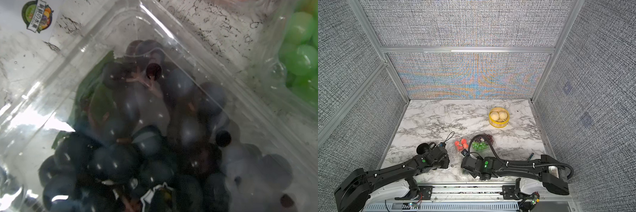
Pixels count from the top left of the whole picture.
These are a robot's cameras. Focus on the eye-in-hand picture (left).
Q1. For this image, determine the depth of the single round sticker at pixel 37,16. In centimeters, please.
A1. Around 16.3 cm.

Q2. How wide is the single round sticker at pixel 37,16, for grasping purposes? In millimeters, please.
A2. Probably around 23 mm.

